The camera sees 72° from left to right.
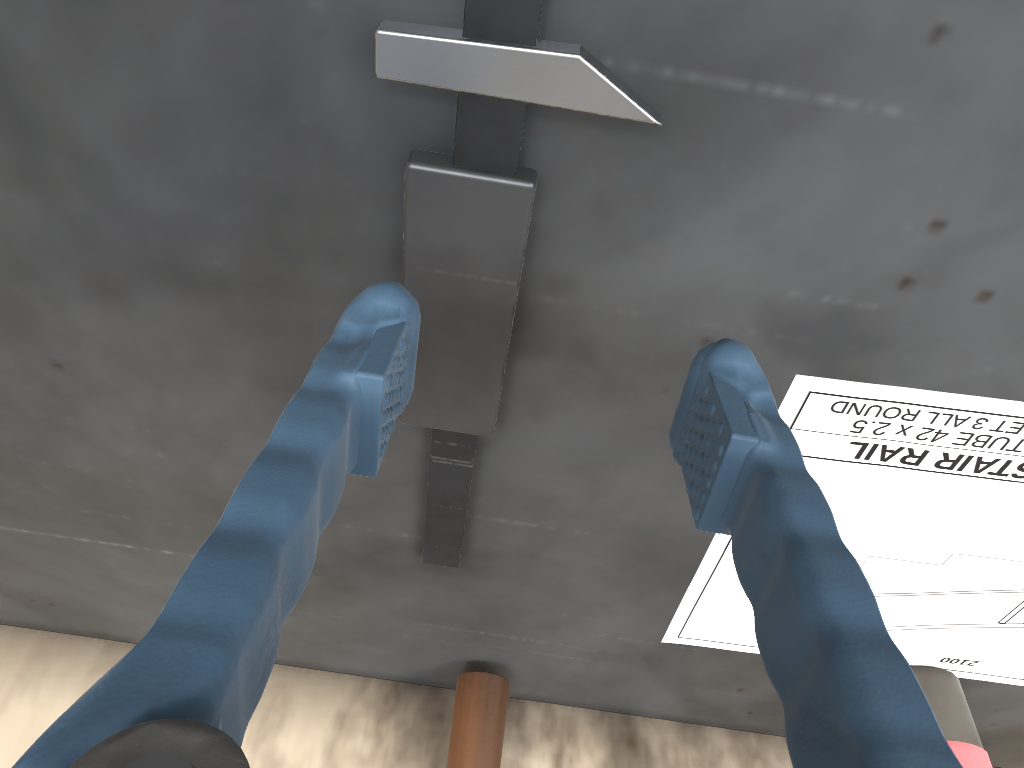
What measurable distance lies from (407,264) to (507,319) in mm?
37

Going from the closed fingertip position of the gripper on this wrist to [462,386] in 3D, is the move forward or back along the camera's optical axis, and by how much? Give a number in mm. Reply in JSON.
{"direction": "forward", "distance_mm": 77}

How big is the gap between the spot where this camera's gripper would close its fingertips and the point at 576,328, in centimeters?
6.9

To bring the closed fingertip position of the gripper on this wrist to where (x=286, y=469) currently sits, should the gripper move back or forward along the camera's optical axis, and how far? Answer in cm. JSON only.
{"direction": "back", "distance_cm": 6.6}

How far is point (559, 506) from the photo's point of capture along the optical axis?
31.6cm

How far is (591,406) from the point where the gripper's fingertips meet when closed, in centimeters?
9.5

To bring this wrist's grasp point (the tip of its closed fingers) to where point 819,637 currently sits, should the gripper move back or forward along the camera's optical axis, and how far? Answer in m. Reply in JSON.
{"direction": "back", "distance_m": 0.074}

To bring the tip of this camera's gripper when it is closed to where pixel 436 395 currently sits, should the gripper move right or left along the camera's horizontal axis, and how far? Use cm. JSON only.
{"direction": "left", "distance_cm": 3.7}

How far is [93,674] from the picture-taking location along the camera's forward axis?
44.6 centimetres

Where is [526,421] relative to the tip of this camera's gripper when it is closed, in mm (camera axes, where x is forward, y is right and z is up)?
(102, -4, -18)

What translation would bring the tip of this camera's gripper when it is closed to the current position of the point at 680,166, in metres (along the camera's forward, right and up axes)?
(0.021, 0.038, 0.058)

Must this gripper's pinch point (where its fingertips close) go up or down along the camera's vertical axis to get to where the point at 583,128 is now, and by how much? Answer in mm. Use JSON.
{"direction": "up", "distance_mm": 67}

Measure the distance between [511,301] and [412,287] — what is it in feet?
0.104

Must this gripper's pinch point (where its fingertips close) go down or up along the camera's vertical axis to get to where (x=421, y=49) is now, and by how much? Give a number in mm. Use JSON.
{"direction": "up", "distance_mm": 79}

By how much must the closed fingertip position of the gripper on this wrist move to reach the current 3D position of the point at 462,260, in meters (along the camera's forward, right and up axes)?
(0.038, -0.024, 0.035)

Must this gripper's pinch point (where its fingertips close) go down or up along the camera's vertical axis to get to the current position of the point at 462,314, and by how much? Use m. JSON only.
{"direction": "up", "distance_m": 0.020}

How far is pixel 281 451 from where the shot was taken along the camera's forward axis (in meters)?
0.116

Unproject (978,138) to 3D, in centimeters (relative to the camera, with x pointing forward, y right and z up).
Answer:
(18.5, 12.2, 6.4)

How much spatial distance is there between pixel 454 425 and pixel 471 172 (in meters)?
0.105

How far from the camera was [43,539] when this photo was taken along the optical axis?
378mm
